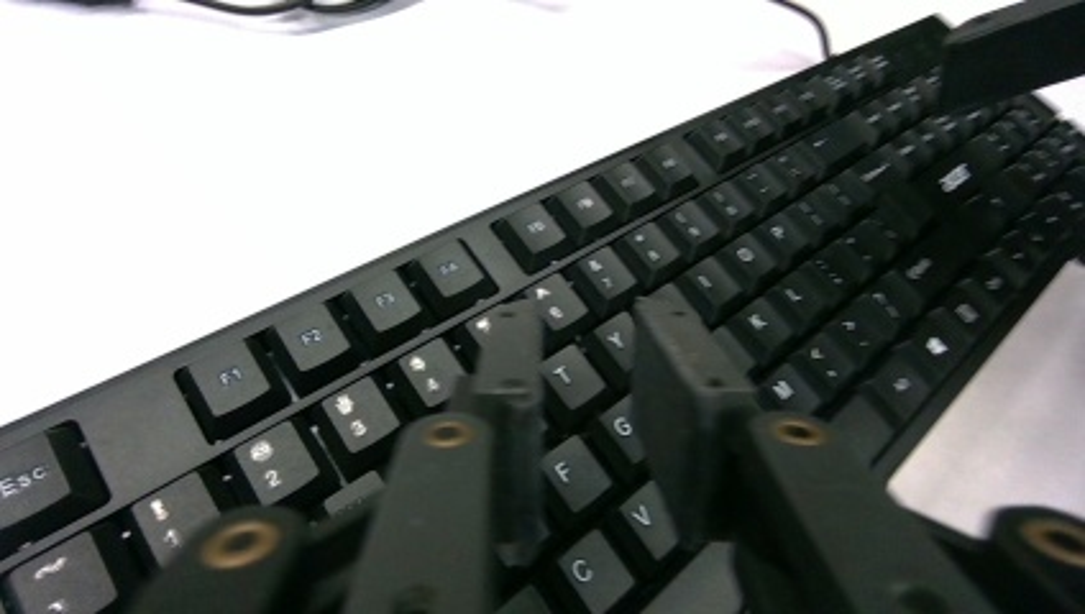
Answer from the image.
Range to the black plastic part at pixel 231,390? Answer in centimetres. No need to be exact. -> The depth is 12 cm.
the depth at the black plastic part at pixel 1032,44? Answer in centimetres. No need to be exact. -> Around 15 cm.
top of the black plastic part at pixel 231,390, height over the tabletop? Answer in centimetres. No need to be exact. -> Its top is 2 cm up.
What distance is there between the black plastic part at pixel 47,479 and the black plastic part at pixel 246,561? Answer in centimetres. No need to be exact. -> Close to 7 cm.
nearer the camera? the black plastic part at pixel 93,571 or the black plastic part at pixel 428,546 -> It's the black plastic part at pixel 428,546.
